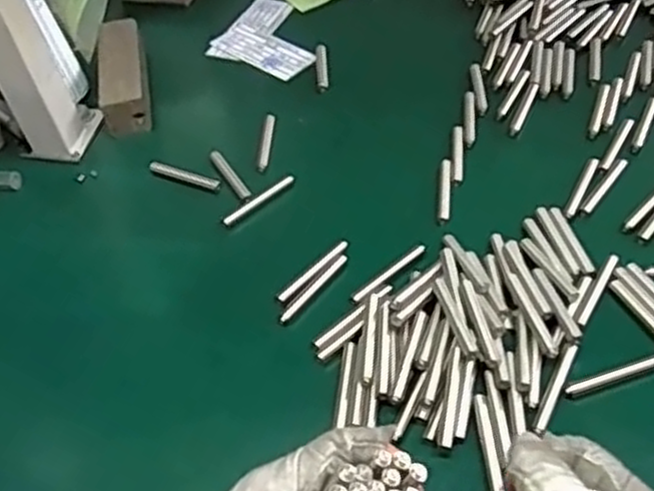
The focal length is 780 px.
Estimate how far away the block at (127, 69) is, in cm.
62.0
